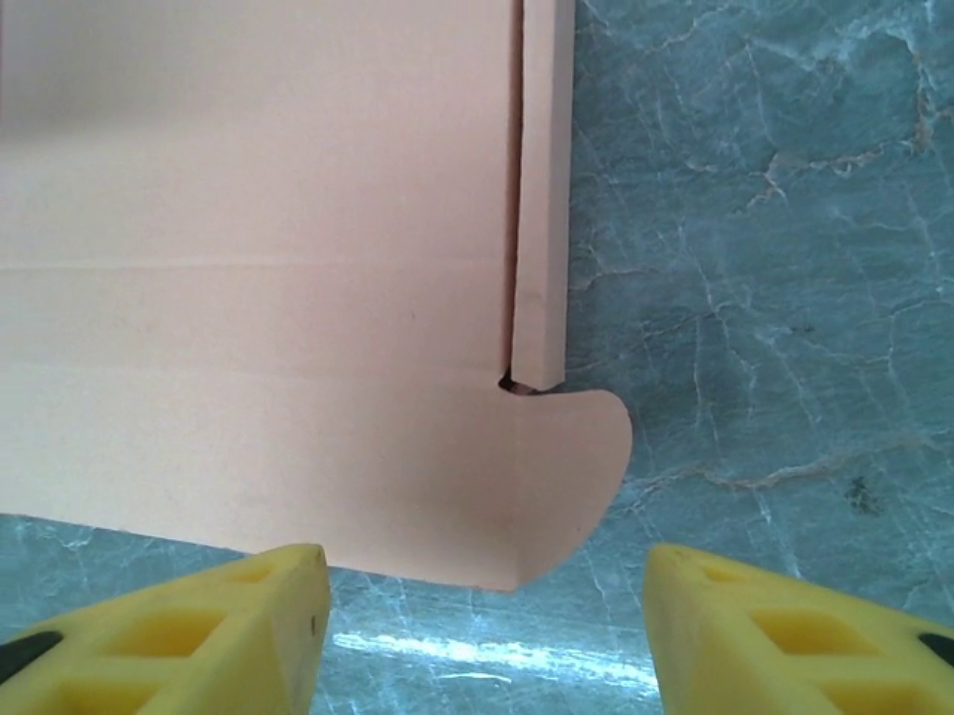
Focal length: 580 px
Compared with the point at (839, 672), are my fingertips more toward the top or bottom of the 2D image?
top

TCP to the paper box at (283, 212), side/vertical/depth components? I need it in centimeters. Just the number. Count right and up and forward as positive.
(-5.0, +4.0, +7.8)

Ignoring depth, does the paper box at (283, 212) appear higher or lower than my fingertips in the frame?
higher

